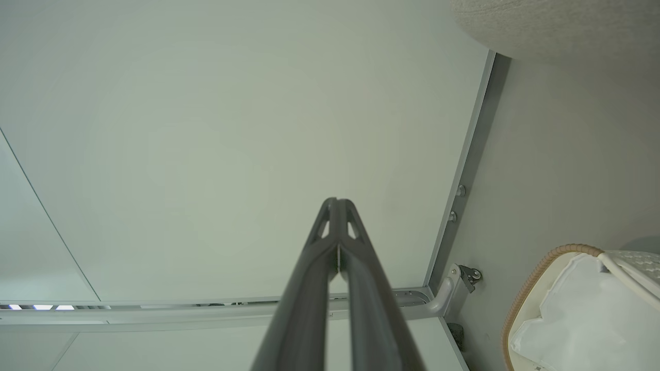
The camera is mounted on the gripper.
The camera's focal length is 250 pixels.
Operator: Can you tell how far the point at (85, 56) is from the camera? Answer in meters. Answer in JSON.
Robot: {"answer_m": 0.497}
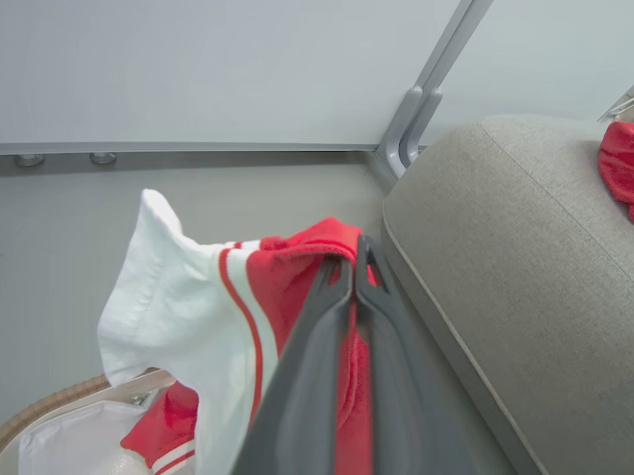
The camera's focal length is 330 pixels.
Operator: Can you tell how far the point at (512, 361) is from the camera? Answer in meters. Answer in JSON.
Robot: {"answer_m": 0.374}
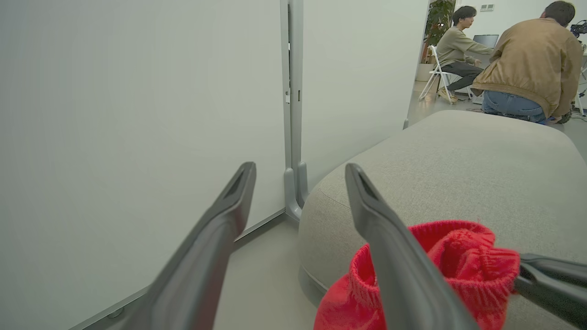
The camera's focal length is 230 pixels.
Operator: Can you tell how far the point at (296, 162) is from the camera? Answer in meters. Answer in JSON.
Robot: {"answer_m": 0.809}
